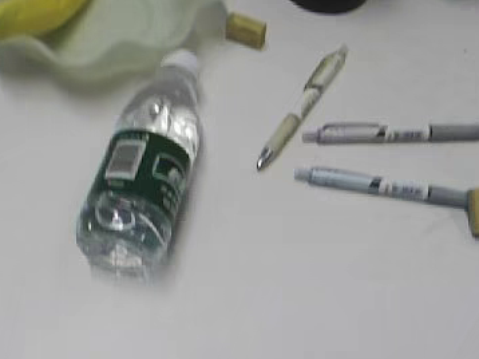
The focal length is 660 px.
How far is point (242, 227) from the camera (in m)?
0.45
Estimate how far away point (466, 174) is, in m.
0.48
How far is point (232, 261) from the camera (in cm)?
44.0
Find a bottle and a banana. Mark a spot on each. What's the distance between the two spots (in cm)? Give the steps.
Bottle: at (126, 221), depth ≈ 39.9 cm
Banana: at (38, 11), depth ≈ 50.5 cm
Gap across the image ≈ 18.1 cm
Depth gap = 50.5 − 39.9 = 10.6 cm
Distance = √(gap across the image² + depth gap²) = √(18.1² + 10.6²) = 21.0 cm
